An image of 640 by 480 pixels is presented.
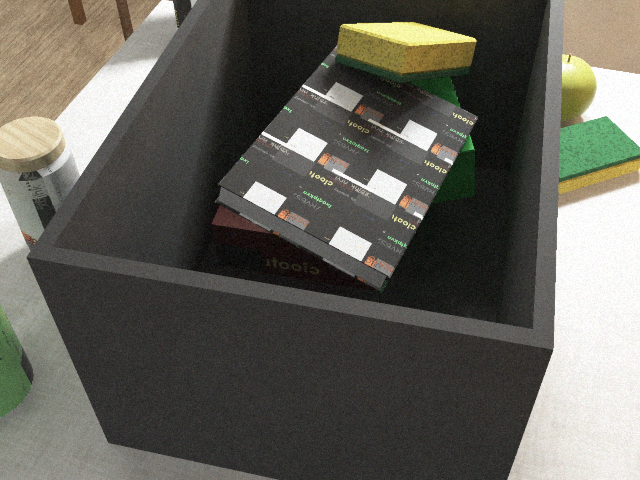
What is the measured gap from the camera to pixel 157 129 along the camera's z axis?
0.577 meters

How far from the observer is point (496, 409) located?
0.447 meters

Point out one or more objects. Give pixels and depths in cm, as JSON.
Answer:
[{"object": "sponge", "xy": [595, 154], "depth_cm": 79.7}, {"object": "book", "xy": [349, 168], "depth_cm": 55.8}]

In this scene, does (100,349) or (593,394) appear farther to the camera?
(593,394)

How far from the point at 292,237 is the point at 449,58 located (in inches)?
8.63

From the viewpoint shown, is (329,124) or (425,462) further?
(329,124)

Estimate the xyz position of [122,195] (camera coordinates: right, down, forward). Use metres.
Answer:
(-0.138, -0.031, 0.535)

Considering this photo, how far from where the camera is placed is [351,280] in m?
0.700

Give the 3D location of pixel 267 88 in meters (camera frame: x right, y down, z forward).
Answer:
(-0.056, -0.160, 0.809)

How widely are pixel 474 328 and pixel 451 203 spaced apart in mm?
389

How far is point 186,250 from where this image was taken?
68.3cm

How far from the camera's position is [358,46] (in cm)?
60.7

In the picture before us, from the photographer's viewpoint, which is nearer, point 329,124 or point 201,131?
point 329,124

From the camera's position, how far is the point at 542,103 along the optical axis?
1.834 feet

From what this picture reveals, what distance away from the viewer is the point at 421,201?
0.554 m

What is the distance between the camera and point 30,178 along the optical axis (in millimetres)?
641

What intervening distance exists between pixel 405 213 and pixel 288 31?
29.5 cm

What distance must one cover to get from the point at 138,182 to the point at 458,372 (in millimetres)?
272
